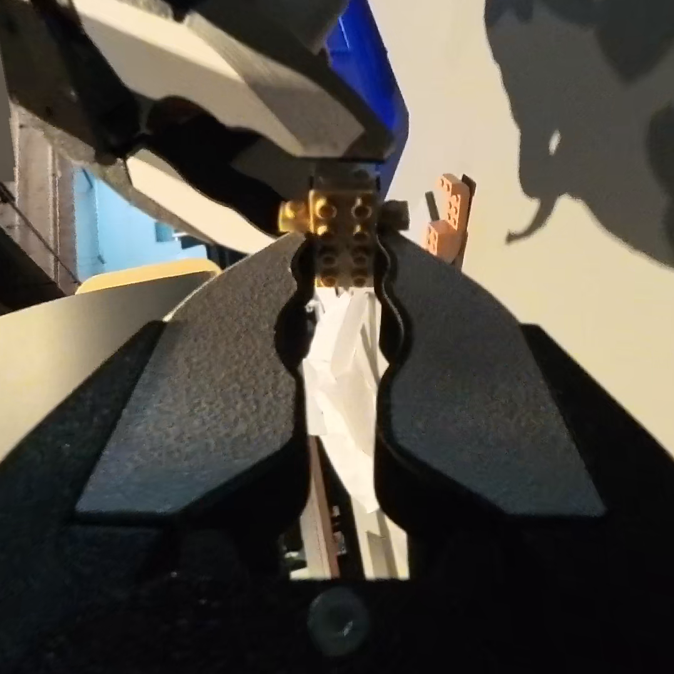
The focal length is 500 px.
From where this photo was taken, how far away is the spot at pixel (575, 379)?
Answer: 8.3 centimeters
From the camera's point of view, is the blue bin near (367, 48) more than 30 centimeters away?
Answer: yes
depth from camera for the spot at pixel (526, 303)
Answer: 26.5 centimeters
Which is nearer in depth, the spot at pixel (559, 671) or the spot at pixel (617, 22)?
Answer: the spot at pixel (559, 671)
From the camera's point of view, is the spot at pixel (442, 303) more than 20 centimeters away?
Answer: no
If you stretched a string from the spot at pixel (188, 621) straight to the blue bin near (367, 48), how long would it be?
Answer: 44.2 centimeters
